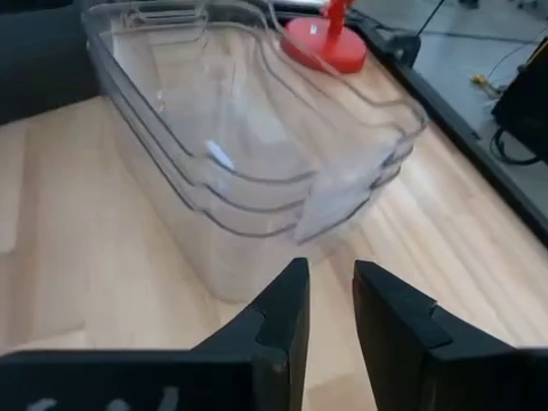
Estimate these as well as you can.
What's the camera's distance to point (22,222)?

31.4 centimeters

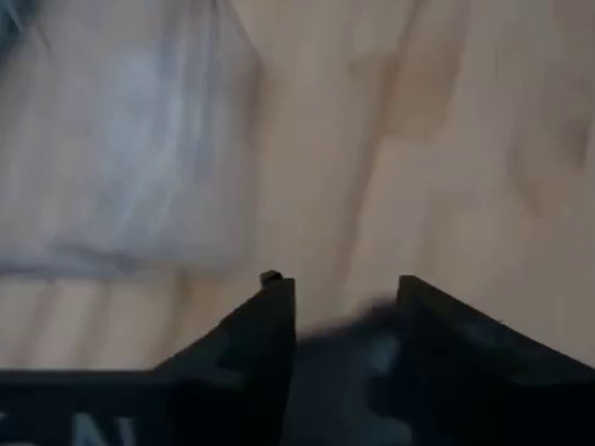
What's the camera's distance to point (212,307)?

29.7 centimeters

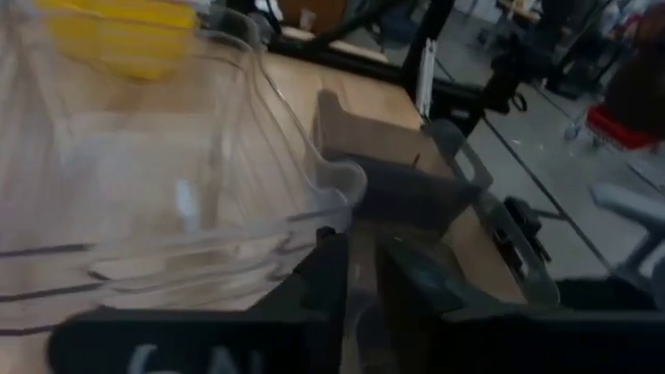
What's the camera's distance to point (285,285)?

7.0 centimeters

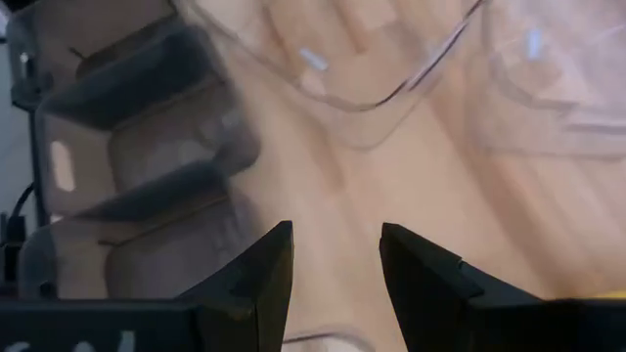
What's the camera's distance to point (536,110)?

30.3 centimeters

